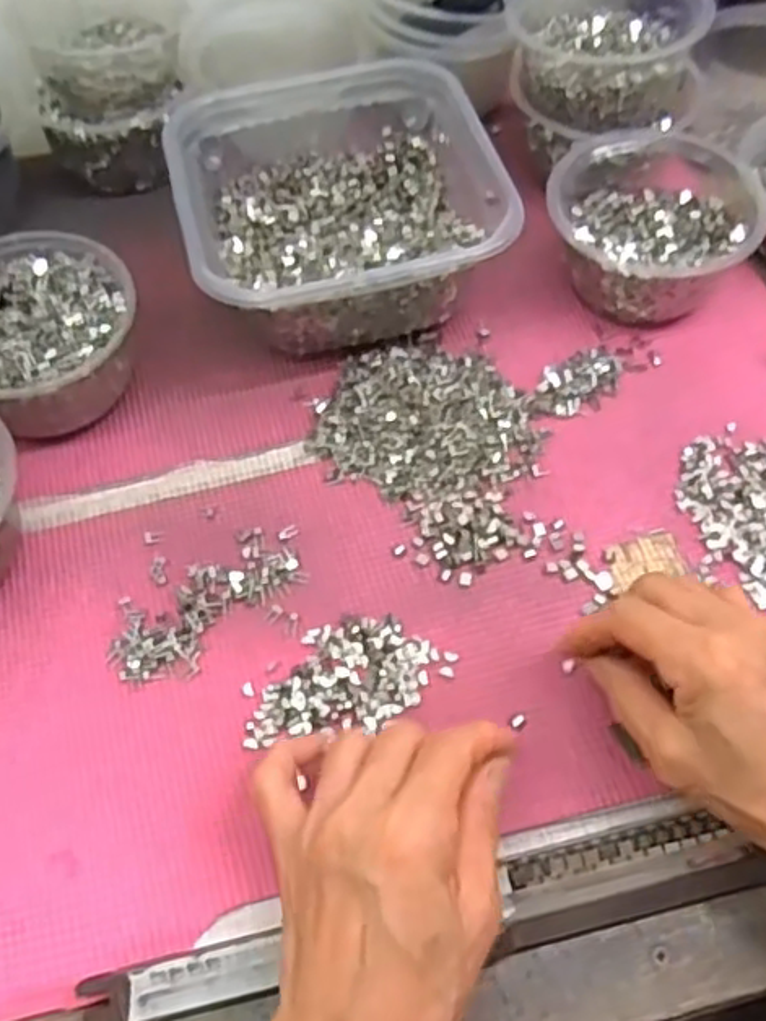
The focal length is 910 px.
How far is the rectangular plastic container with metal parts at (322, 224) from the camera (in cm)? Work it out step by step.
Edge pixels: (186, 258), (521, 195)
True span ≈ 19.6 cm
Span in pixels = sqrt((521 - 186)^2 + (258 - 195)^2) = 341 px
Depth = focal length * true span / span in pixels = 910 * 19.6 / 341 = 52.3 cm
